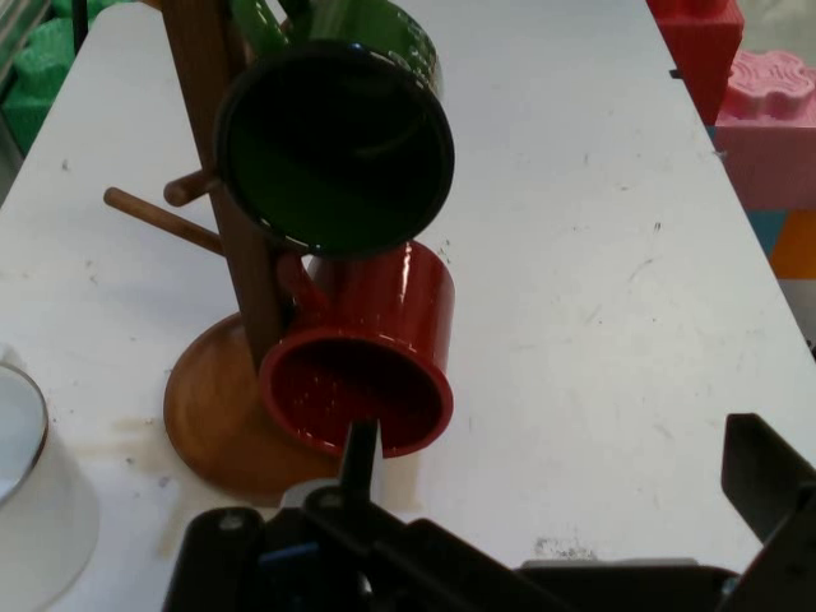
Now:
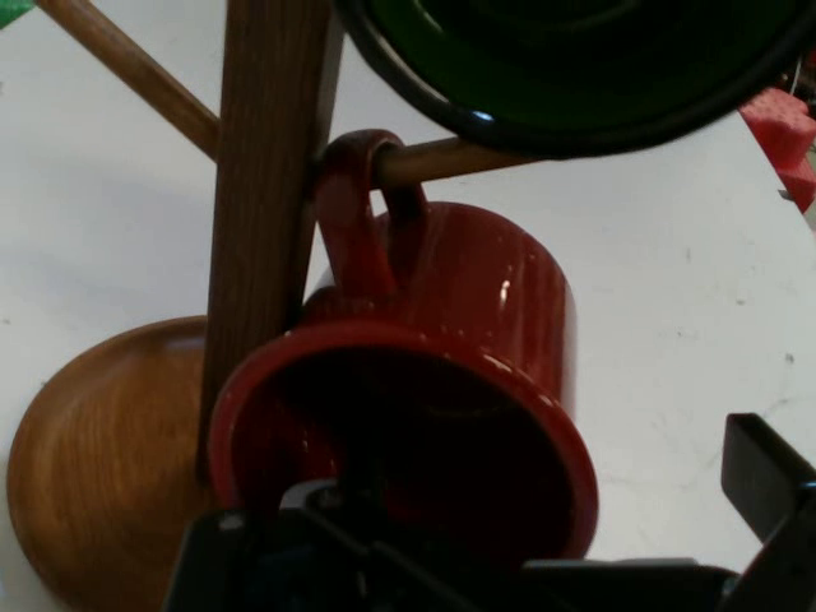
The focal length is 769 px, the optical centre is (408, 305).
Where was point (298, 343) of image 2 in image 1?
[287, 344]
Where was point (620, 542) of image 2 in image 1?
[526, 386]
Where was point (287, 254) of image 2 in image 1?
[273, 295]
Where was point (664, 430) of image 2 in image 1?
[559, 305]
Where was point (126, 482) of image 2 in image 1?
[229, 418]
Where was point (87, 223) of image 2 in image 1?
[157, 257]
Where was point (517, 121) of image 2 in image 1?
[342, 247]
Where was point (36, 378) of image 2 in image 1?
[161, 369]
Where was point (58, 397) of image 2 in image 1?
[178, 380]
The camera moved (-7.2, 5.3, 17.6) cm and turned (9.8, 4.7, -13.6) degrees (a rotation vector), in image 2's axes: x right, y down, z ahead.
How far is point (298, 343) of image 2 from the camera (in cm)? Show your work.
Match in image 1: (287, 344)
Lens distortion: small
With the camera's turn undone = (287, 344) rotated by (-9.8, -4.7, 13.6) degrees = (197, 440)
Shift in x = 197 − 298 = -101 px
Pixels from centre = 197 − 408 = -211 px
Depth = (focal length × move right − pixels from centre × move ahead) / shift = (769 × (-7.2) − (-211) × 17.6) / (-101) = (-5536.8 − (-3713.6)) / (-101) = -1823.2 / (-101) = 18.1 cm
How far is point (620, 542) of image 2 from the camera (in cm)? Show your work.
Match in image 1: (526, 386)
Lens distortion: small
With the camera's turn undone = (526, 386) rotated by (-9.8, -4.7, 13.6) degrees = (427, 539)
Shift in x = 427 − 620 = -193 px
Pixels from centre = 427 − 408 = 19 px
Depth = (focal length × move right − pixels from centre × move ahead) / shift = (769 × (-7.2) − 19 × 17.6) / (-193) = (-5536.8 − 334.4) / (-193) = -5871.2 / (-193) = 30.4 cm
